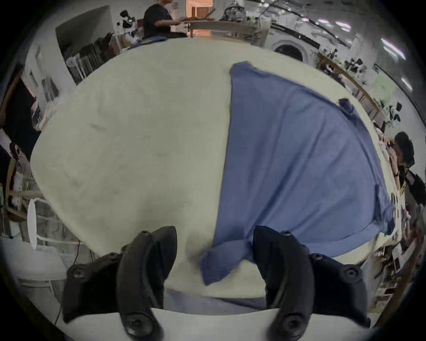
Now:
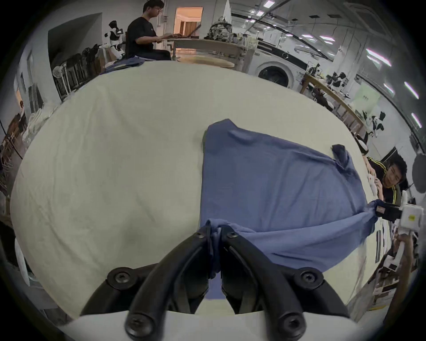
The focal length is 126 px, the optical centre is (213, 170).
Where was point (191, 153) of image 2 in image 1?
[223, 75]
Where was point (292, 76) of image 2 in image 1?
[306, 54]
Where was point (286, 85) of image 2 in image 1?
[300, 60]
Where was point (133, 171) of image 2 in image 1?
[182, 81]
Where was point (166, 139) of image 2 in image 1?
[205, 69]
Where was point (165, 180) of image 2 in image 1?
[207, 84]
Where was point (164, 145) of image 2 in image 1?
[203, 71]
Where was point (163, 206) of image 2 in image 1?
[206, 93]
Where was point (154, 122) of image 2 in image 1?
[193, 63]
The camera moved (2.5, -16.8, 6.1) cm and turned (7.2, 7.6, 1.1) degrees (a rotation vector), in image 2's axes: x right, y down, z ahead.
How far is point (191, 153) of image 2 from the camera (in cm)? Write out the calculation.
Same point in image 1: (223, 75)
Lens distortion: too large to triangulate
Depth by eye ≈ 21.8 cm
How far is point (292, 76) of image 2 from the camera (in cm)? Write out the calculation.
Same point in image 1: (306, 54)
Lens distortion: too large to triangulate
Depth by eye ≈ 90.7 cm
